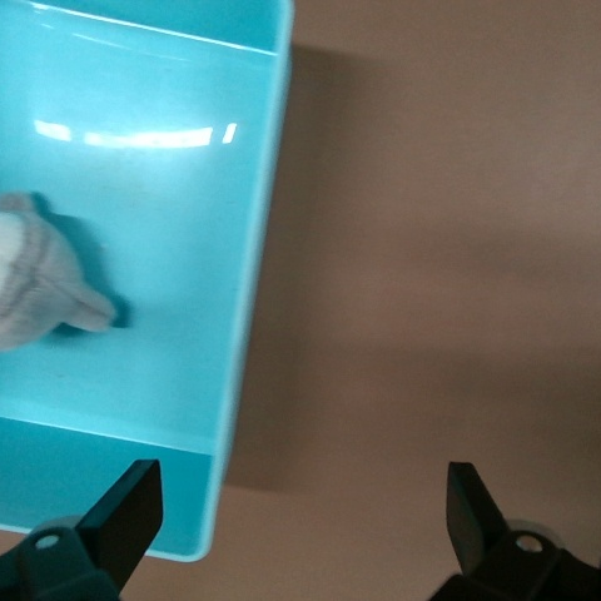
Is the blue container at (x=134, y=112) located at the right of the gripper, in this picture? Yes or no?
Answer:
no
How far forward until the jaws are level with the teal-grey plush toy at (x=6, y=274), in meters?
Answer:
0.124
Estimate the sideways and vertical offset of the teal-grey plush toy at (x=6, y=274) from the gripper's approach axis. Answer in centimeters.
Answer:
left 18.2; up 7.0
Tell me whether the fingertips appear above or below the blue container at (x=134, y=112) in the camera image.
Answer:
below
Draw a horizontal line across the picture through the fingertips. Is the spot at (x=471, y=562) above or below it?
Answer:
below
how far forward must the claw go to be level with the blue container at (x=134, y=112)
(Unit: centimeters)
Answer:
17.3
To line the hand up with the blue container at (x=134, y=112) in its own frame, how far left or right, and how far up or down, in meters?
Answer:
left 0.123; up 0.177
